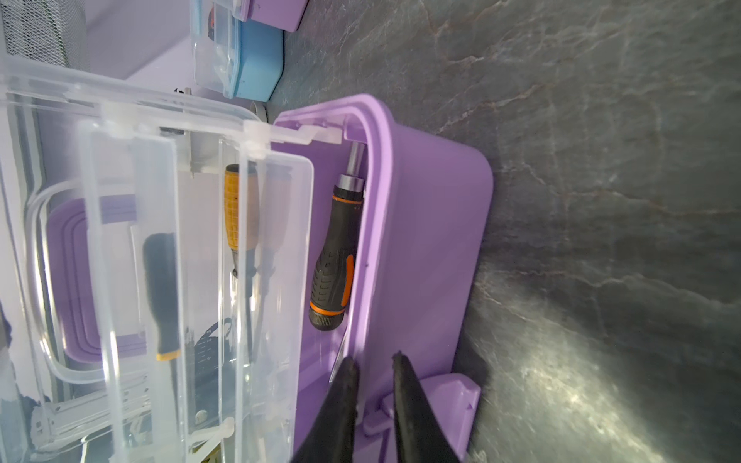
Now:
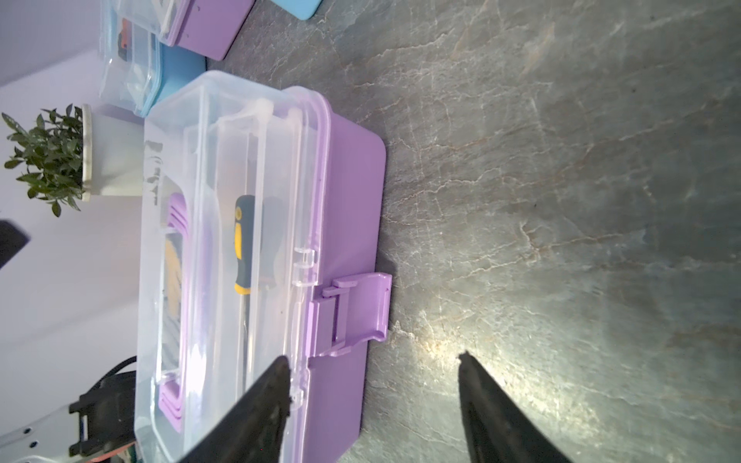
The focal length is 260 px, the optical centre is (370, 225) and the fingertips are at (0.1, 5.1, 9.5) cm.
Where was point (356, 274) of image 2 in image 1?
[427, 379]
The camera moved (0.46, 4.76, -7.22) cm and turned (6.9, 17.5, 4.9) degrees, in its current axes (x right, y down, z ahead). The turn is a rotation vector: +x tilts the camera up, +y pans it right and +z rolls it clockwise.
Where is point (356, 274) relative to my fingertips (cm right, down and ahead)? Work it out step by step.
Match in image 1: (427, 379)
Lens distortion: small
With the camera's turn undone = (427, 379) rotated by (-6.9, -17.5, -4.9) degrees = (363, 417)
Parallax in y = 417 − 274 = 143 px
Pixels from centre = 417 − 225 = 192 px
Depth = (focal length × move down − pixels from centre × move ahead) ÷ parallax = (260 × 4.76 − 192 × (-7.22)) ÷ 143 = (1237.6 − (-1386.24)) ÷ 143 = 2623.84 ÷ 143 = 18.3 cm
Right of the camera ≈ -1.0 cm
Down from the camera ≈ 3.2 cm
Offset = (right, down, depth) − fingertips = (-1.0, 3.2, 18.3) − (0.1, 5.1, 9.5) = (-1.1, -1.9, 8.8) cm
Between the fingers? no
